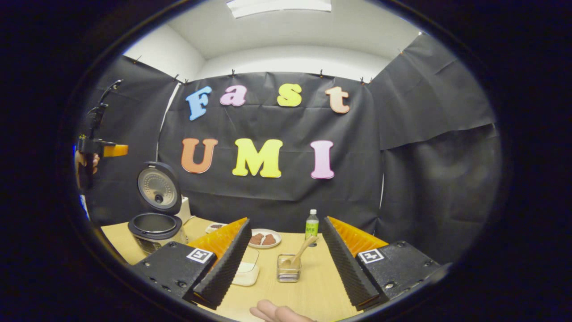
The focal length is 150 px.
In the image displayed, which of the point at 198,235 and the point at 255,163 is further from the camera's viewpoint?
the point at 255,163

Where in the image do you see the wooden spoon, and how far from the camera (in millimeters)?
(302, 251), 399 millimeters

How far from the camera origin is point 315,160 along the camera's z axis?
0.99 metres

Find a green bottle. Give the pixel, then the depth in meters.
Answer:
(312, 228), 0.634 meters

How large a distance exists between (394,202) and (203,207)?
1396 millimetres

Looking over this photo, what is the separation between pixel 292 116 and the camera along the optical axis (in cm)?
102.7

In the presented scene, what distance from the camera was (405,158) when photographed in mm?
661

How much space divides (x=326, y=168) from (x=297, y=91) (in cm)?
73.8

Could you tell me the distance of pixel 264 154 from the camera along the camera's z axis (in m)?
1.03

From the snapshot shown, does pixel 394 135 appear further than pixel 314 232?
Yes

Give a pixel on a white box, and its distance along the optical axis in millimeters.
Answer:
[184,209], 715 millimeters

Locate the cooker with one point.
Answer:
(156, 223)

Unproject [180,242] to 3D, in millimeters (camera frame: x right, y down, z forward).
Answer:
(-391, 323, 333)

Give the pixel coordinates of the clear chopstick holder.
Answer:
(288,272)

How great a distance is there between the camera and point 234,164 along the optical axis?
101.0 centimetres

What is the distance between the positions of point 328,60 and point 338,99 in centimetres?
94.5

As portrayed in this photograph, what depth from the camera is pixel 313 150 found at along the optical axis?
1.00 meters

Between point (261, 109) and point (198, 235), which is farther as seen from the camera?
point (261, 109)

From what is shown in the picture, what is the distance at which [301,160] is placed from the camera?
1.01 metres

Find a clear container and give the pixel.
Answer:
(246, 269)

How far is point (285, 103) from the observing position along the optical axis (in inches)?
40.40

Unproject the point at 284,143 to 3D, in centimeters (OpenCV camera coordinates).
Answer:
(-1.4, -17.3, 103.7)

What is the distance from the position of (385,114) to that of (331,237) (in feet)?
3.64
